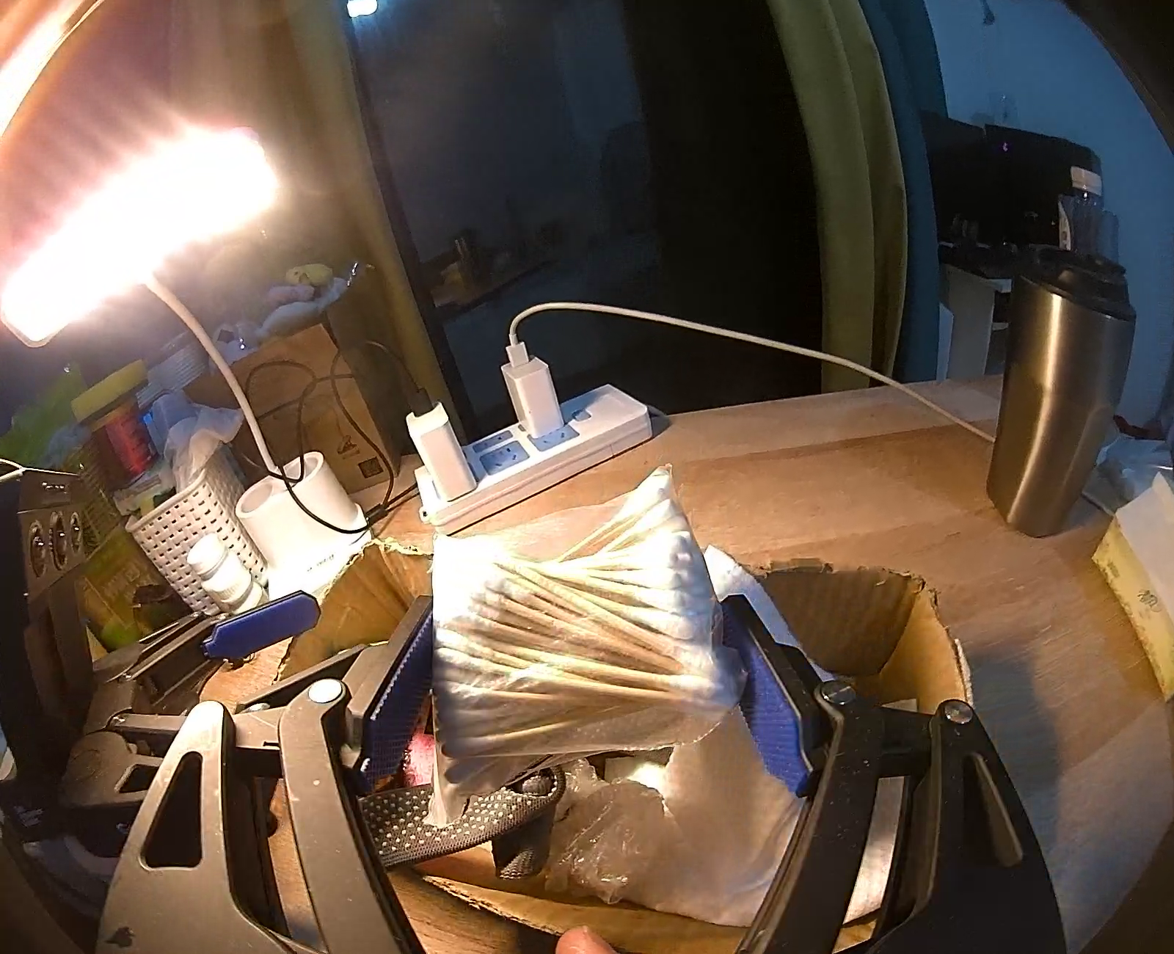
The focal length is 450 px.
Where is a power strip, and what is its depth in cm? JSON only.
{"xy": [515, 465], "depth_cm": 33.2}
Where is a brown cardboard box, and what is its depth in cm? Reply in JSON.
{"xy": [275, 389], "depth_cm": 30.3}
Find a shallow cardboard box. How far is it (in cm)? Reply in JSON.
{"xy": [874, 627], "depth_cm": 14.6}
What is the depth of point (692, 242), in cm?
64.3
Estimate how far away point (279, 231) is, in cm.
32.0
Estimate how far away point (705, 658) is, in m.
0.089
